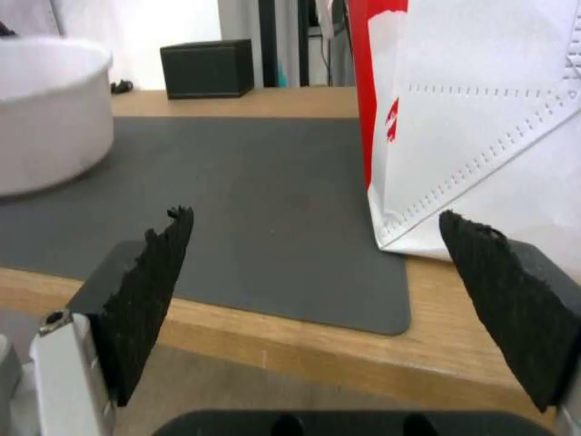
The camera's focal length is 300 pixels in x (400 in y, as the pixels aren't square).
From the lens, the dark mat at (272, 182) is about 14 inches away.
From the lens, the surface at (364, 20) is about 9 inches away.
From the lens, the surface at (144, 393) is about 44 inches away.
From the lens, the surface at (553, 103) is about 7 inches away.
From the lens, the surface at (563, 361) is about 3 inches away.
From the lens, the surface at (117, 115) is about 27 inches away.
